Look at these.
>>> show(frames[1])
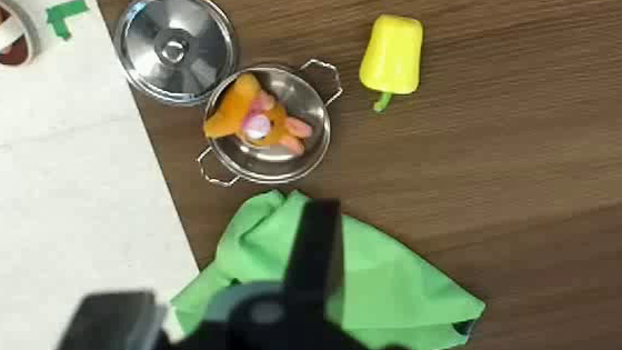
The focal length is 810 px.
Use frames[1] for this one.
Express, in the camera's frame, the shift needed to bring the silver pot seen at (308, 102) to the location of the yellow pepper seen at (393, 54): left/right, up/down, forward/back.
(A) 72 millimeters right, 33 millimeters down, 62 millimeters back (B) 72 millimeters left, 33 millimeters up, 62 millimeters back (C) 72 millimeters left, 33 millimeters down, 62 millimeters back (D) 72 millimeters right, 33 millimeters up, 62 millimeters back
(D)
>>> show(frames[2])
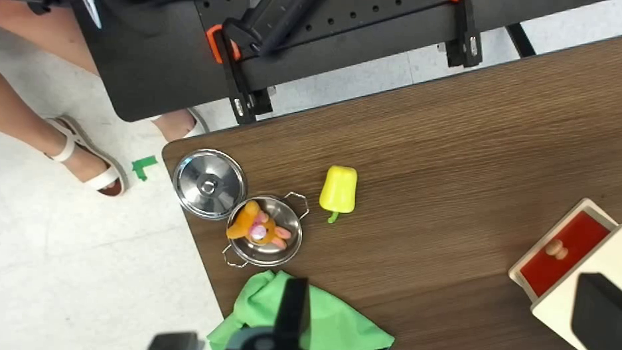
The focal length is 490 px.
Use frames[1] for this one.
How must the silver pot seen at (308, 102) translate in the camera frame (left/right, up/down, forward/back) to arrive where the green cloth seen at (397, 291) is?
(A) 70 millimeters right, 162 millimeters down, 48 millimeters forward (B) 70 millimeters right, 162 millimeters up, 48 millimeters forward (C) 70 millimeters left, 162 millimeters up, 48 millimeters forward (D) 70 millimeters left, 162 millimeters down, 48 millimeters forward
(A)
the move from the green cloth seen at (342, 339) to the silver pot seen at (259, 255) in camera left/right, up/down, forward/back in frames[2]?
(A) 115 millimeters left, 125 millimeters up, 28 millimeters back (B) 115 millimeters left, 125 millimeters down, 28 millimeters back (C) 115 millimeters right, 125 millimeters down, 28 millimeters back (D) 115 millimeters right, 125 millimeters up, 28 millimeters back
(A)
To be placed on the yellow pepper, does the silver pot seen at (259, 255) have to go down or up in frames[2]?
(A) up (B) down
(A)
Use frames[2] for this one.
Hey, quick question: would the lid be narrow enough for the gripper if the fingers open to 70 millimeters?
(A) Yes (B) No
(B)
